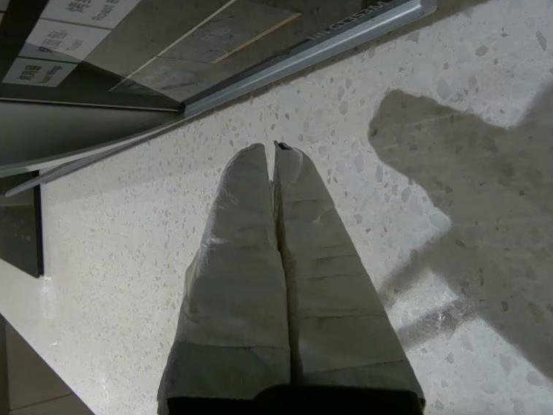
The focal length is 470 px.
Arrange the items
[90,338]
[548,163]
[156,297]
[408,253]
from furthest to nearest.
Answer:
[90,338]
[156,297]
[408,253]
[548,163]

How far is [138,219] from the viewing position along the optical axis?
0.913 ft

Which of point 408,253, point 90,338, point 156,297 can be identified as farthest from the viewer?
point 90,338

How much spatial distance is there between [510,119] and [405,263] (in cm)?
4.9

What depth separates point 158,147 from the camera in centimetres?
25.2

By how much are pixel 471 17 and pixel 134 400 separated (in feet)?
0.958

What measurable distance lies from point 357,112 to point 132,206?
18.1 cm

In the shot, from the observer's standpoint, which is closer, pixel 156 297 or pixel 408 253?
pixel 408 253

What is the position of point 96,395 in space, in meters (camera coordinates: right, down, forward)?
(-0.146, 0.151, 0.366)

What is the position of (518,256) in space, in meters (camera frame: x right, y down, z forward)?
(0.056, 0.012, 0.117)

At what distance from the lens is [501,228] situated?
12.0 cm

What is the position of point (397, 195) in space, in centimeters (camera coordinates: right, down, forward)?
(3.4, -0.4, 14.1)

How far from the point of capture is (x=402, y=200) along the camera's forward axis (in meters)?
0.140

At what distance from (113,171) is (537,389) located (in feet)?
0.861

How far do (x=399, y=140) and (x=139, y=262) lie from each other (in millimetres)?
193

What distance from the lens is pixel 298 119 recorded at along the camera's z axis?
0.169 metres

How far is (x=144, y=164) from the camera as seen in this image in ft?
0.879

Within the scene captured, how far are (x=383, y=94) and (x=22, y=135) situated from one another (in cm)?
10.8

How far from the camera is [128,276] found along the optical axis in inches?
11.67

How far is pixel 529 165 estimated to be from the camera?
0.113 m

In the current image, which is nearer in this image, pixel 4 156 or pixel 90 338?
pixel 4 156

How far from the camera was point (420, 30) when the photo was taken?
130 mm
